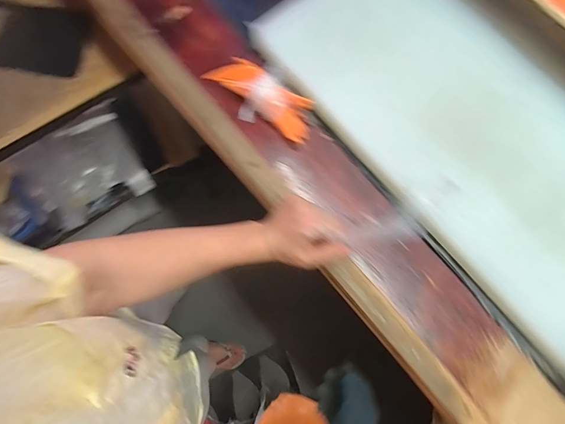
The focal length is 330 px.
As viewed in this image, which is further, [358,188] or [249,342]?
[249,342]

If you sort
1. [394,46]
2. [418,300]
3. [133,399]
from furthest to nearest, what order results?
[394,46], [418,300], [133,399]

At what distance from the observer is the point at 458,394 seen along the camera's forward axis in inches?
15.70

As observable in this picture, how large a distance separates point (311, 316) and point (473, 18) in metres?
1.050

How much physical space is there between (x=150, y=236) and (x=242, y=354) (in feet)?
3.298

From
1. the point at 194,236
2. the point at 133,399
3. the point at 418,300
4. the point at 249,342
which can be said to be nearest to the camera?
the point at 133,399

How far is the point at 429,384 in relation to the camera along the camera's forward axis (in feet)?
1.334

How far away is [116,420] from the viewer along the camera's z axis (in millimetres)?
217

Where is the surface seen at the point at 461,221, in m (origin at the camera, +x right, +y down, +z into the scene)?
(0.306, 0.017, 0.571)

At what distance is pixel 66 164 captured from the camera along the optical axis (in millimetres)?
1038

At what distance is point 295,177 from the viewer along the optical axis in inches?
18.95

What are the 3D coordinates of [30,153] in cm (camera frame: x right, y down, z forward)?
(-74.0, -17.0, 97.0)

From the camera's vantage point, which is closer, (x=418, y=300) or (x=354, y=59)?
(x=418, y=300)

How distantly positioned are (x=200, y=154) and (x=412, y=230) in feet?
2.779

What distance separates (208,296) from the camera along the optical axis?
1304 mm

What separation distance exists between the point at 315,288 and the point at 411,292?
2.879 ft

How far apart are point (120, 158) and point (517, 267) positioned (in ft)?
3.646

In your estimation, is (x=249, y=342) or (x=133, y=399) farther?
(x=249, y=342)

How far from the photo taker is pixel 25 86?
0.680 meters

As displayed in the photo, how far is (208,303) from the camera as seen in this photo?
1.304 metres

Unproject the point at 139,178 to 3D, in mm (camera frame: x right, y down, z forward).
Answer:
(-491, -115, 1133)

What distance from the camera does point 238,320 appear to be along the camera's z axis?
51.61 inches

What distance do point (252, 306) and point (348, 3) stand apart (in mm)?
1080
